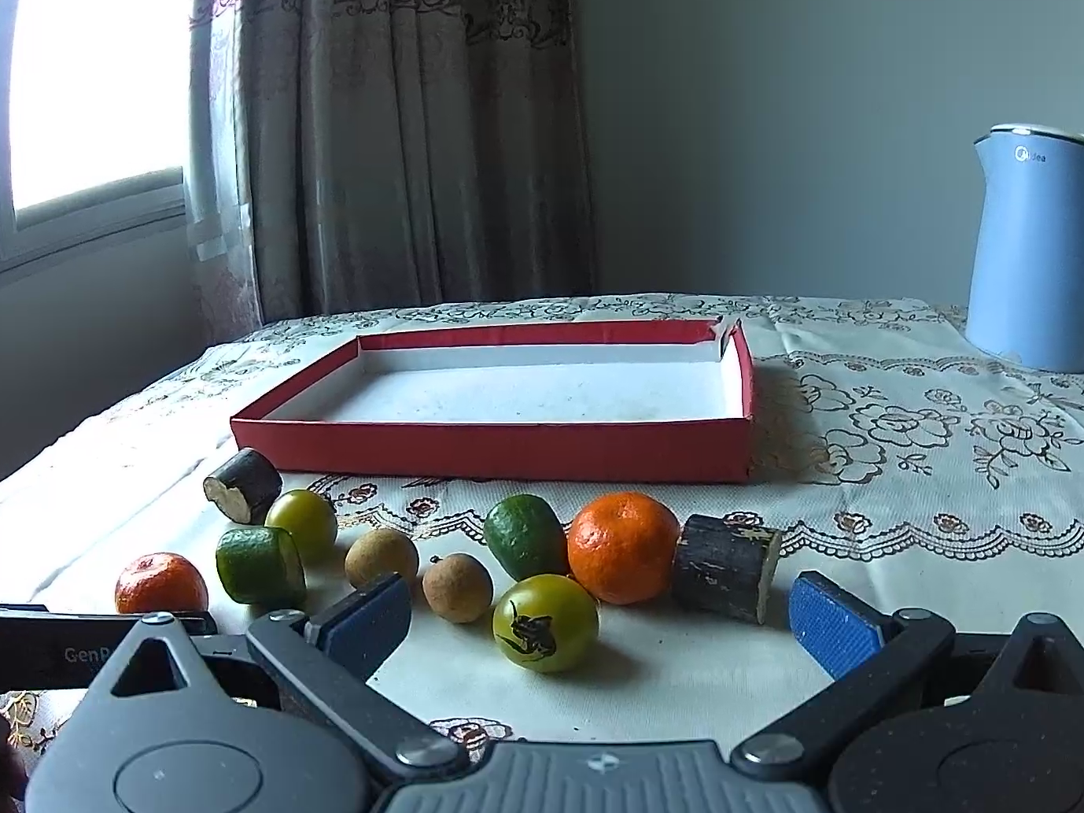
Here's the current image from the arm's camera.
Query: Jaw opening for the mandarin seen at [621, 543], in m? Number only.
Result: 0.039
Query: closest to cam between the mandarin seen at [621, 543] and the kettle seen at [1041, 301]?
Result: mandarin
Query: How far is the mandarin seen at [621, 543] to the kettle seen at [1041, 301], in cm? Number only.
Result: 47.8
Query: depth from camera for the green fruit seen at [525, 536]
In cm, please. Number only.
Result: 22.3
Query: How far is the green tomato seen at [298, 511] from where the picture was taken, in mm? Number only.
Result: 240
